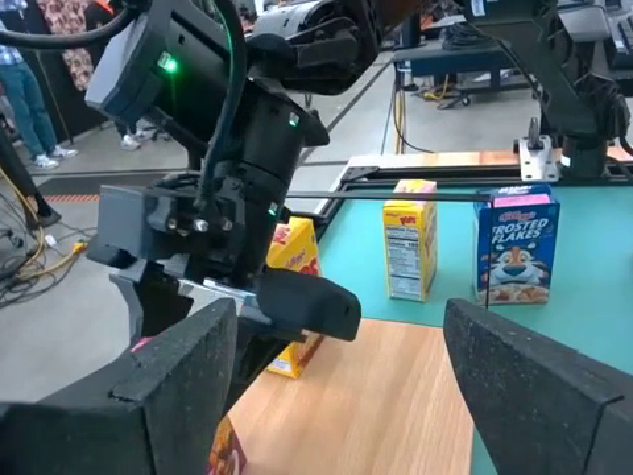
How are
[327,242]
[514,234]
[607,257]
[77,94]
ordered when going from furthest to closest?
[77,94]
[327,242]
[607,257]
[514,234]

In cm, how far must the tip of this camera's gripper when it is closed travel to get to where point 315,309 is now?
9.7

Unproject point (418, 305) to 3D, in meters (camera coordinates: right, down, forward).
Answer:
(0.116, 0.077, 0.490)

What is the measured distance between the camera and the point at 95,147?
188.49 inches

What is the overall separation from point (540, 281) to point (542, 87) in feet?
0.83

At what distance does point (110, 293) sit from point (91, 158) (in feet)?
9.31

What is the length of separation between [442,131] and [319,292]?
3.36 m

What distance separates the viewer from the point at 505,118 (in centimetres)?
330.7

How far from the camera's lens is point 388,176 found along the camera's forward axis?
78.4 cm

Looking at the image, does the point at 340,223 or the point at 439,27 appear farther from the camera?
the point at 439,27

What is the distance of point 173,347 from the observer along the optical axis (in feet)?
0.25

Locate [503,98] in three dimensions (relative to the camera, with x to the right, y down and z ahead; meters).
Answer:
(1.598, -1.193, 3.706)

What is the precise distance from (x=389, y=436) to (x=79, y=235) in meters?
3.08

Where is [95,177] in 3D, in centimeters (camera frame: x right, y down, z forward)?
(-204.5, -55.5, 387.3)

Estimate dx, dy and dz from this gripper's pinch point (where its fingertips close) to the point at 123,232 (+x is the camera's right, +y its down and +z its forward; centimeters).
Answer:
(-10.2, -2.2, 9.7)

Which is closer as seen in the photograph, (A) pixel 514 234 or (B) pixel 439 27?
(A) pixel 514 234

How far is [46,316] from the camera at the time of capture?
6.945 ft

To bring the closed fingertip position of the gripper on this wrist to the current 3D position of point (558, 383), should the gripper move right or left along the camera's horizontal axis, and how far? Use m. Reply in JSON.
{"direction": "right", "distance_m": 0.031}

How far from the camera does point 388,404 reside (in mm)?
333

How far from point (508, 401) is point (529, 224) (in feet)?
1.24

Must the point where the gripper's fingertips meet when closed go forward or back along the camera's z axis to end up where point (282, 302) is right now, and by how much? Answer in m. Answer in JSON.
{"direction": "forward", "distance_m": 0.099}

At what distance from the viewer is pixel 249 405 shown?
35.2cm

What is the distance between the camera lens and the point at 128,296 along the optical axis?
0.870 ft

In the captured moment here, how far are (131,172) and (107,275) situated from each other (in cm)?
178.1

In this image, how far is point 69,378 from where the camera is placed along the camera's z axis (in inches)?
67.15

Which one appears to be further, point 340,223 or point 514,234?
point 340,223

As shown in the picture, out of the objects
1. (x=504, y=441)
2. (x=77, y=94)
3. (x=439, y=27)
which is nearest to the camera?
(x=504, y=441)
